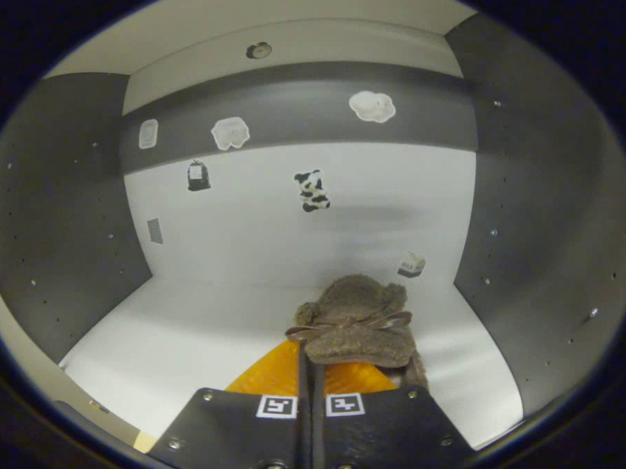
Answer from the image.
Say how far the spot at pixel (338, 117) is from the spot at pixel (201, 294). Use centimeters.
30.4 centimeters

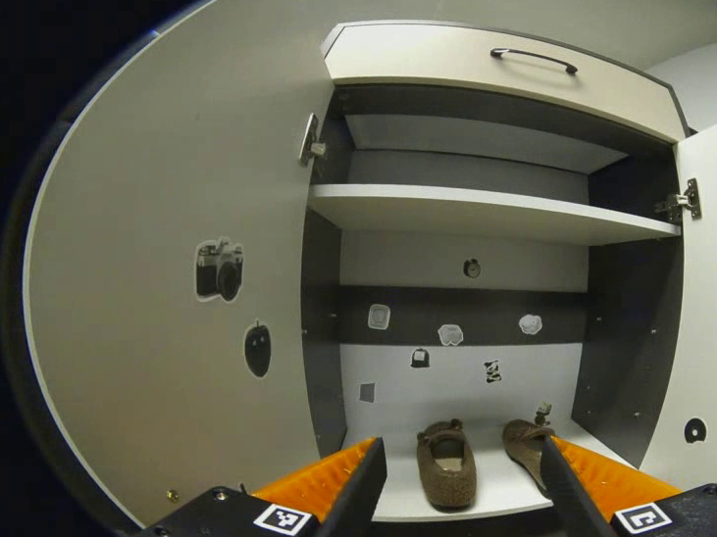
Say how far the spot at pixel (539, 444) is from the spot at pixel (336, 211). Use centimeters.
49.7 centimeters

